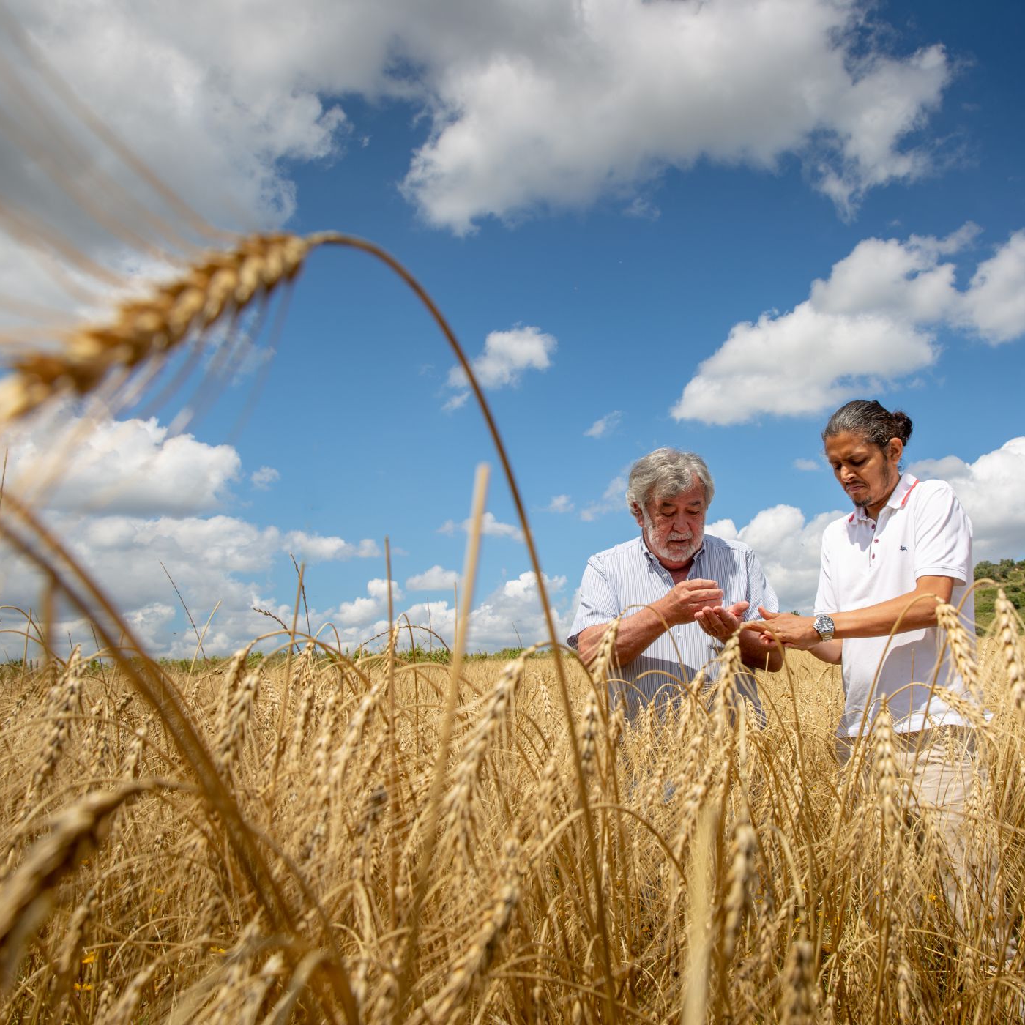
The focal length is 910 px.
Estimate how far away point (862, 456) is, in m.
2.110
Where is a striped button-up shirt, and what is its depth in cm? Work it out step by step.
Location: (649, 584)
Opposite edges: (569, 638), (769, 583)
Size in pixels = sqrt((769 - 569)^2 + (638 - 583)^2) = 207 px
True size ≈ 58.1 cm
Depth = focal length * true size / size in pixels = 910 * 58.1 / 207 = 255.4 cm
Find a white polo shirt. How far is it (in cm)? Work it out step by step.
Location: (886, 575)
Opposite edges: (895, 725), (904, 474)
Size in pixels = sqrt((904 - 895)^2 + (725 - 474)^2) = 251 px
True size ≈ 56.9 cm
Depth = focal length * true size / size in pixels = 910 * 56.9 / 251 = 206.3 cm
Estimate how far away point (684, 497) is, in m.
2.428
